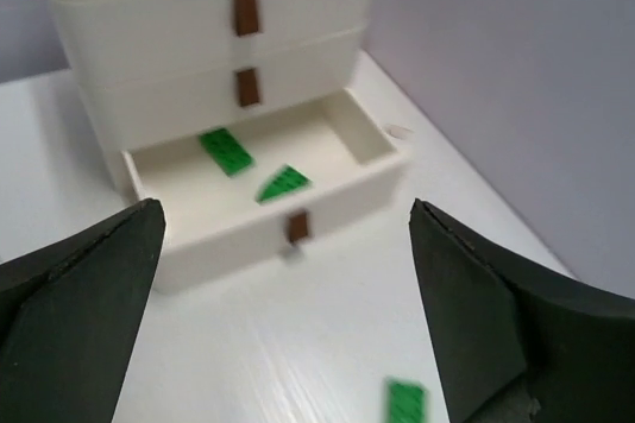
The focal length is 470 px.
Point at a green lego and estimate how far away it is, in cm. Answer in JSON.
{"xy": [217, 141], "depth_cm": 50.7}
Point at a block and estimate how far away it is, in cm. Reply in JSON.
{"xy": [407, 405], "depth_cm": 36.4}
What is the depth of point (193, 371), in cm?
37.4
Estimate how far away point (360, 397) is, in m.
0.37
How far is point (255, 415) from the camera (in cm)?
35.7
